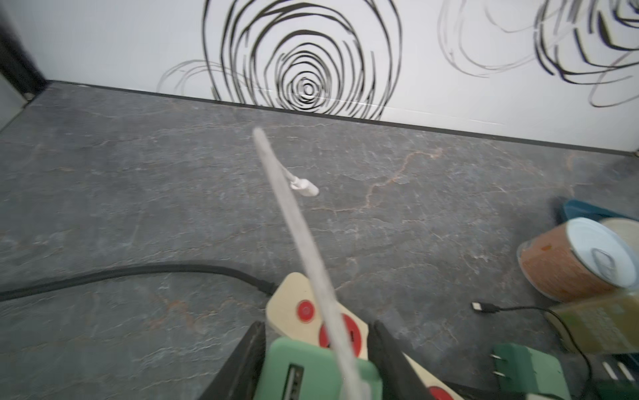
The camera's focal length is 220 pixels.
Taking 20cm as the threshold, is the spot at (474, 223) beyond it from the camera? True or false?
True.
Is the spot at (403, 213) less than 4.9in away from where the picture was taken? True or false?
False.
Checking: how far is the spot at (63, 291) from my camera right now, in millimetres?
200mm from the camera.
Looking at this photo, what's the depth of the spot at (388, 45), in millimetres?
345mm, roughly.
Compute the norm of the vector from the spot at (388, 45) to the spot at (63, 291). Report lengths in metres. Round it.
Around 0.48m.
